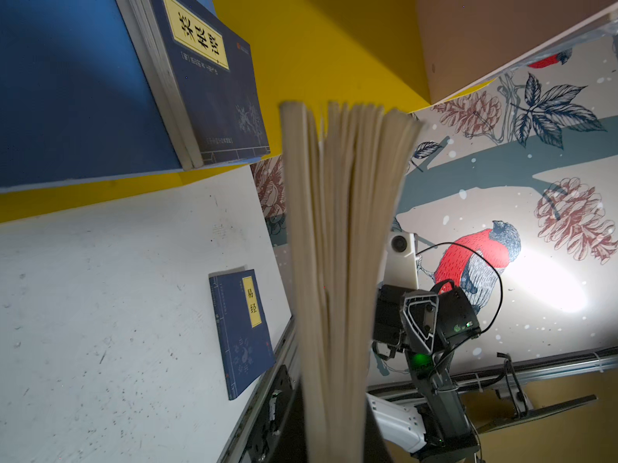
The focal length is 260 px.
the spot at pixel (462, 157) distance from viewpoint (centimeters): 65.7
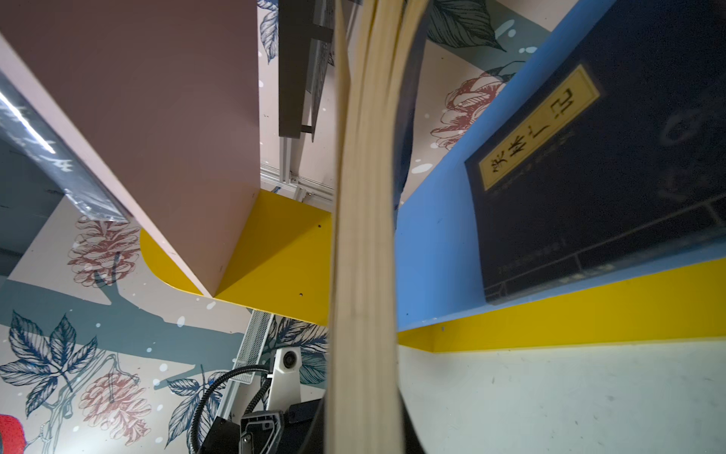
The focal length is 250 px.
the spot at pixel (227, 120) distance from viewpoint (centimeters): 24.9
